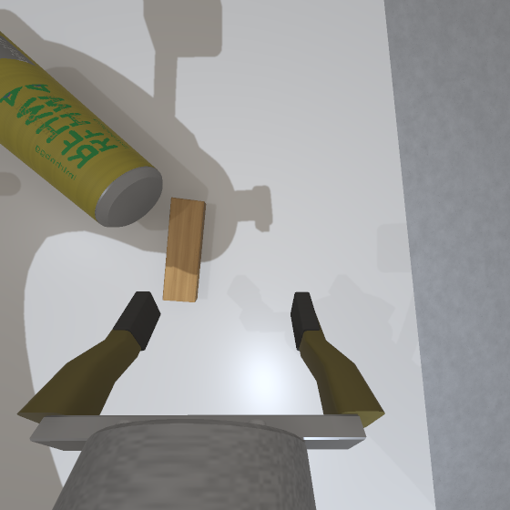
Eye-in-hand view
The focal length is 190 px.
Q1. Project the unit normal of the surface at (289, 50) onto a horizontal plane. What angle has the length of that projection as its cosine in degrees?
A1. roughly 90 deg

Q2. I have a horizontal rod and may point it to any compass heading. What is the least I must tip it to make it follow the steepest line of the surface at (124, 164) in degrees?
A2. roughly 37 deg

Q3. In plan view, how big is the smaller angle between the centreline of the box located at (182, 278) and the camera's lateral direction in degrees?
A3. roughly 84 deg

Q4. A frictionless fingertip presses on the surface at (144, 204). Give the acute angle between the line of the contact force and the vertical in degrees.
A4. roughly 90 deg

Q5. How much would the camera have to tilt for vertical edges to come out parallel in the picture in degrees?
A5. roughly 83 deg

